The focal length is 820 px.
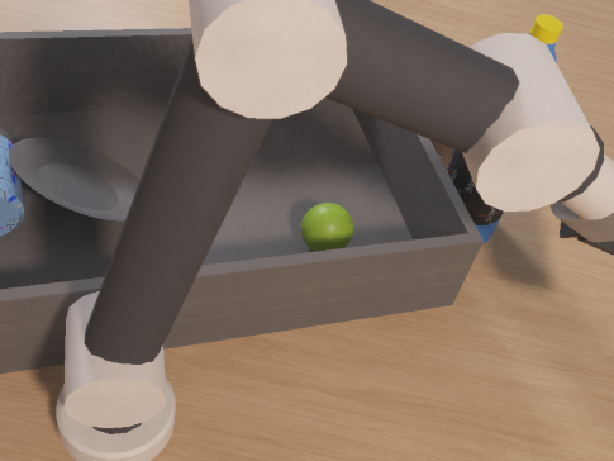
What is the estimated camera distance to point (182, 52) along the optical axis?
1.09 meters

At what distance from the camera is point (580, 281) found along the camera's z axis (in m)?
1.05

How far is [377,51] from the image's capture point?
49.1cm

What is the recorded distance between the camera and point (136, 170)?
3.469 feet

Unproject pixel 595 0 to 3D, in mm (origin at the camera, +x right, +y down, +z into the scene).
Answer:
(544, -432, 1544)

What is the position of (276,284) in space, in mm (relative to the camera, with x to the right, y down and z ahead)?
(-31, 56, 858)

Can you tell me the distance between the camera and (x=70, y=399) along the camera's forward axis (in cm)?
69.5

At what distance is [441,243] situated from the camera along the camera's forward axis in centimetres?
89.3

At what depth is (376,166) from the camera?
113.4cm

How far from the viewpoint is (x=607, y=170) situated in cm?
61.6

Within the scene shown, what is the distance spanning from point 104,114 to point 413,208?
1.406 ft

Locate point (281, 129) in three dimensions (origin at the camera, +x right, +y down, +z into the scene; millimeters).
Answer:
(-34, -139, 1153)

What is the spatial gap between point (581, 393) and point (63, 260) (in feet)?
2.01

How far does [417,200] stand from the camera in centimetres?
102.9
